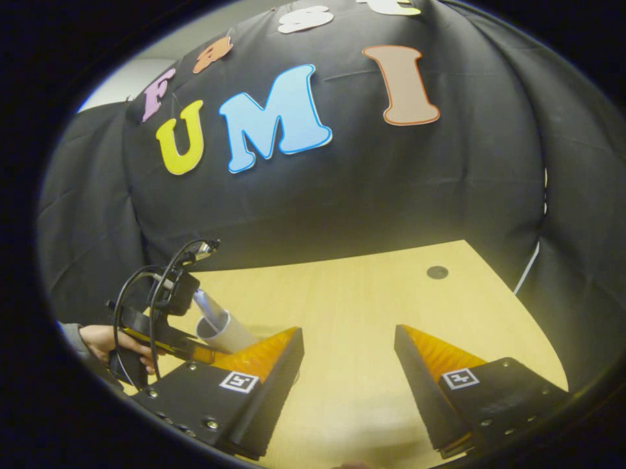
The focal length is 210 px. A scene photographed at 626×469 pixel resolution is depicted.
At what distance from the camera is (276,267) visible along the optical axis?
706 millimetres

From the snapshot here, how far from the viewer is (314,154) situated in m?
0.52

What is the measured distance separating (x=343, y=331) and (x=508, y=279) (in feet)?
2.20

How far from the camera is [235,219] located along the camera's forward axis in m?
0.69

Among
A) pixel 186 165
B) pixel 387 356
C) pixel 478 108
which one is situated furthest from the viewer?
pixel 186 165

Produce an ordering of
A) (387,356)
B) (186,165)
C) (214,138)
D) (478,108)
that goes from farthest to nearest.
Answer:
(186,165) → (214,138) → (478,108) → (387,356)

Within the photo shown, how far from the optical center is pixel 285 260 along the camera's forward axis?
713 mm

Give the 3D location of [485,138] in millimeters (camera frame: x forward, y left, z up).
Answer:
(365, -450, 312)

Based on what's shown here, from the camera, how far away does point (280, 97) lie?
0.46 metres

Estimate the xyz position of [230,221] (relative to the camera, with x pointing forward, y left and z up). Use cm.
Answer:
(70.1, 29.4, 5.4)

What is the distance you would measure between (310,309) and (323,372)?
0.616 ft

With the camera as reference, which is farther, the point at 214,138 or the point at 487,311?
the point at 214,138

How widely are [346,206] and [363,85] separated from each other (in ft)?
1.29

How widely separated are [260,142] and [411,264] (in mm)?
582

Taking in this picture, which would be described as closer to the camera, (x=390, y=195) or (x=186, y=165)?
(x=390, y=195)

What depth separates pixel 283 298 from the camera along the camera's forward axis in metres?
0.51

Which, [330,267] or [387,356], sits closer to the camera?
[387,356]

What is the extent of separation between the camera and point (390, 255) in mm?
593

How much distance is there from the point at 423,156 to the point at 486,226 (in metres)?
0.31

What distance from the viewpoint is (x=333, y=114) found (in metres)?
0.45

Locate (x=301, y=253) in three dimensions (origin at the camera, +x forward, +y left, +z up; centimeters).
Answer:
(68.6, 3.8, -7.1)

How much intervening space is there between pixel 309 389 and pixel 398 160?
595 mm

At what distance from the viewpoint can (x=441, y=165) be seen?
0.45m
